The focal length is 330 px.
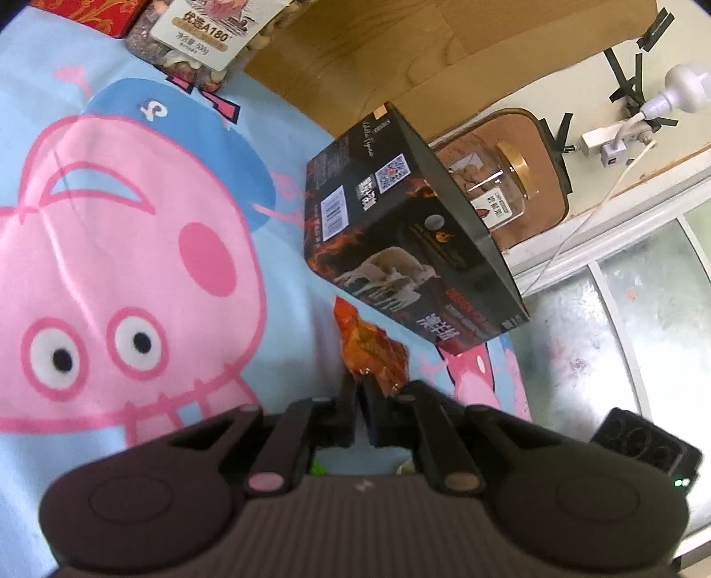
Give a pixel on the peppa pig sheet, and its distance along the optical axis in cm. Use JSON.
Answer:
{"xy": [111, 266], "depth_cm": 8.9}

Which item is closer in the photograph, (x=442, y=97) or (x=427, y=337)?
(x=427, y=337)

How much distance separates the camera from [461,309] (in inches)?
9.48

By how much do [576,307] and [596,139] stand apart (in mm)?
362

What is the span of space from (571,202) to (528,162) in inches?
8.66

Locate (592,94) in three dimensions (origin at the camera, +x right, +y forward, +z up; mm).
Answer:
(348, 337, 321)

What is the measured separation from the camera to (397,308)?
0.230 m

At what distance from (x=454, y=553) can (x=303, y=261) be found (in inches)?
6.47

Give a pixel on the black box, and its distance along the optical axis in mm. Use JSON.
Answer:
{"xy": [413, 235], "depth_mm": 174}

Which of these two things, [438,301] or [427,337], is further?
[427,337]

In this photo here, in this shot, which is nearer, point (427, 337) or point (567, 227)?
point (427, 337)

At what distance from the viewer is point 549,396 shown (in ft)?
1.963

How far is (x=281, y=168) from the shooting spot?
0.206 metres

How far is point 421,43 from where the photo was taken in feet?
0.918

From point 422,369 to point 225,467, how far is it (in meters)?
0.198

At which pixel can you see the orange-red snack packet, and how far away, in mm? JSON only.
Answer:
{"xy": [371, 351], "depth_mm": 162}

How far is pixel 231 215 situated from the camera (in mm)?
149

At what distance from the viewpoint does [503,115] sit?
371 mm

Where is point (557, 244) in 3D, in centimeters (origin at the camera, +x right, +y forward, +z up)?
(43.3, 64.5, 13.6)

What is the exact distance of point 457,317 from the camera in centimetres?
24.8
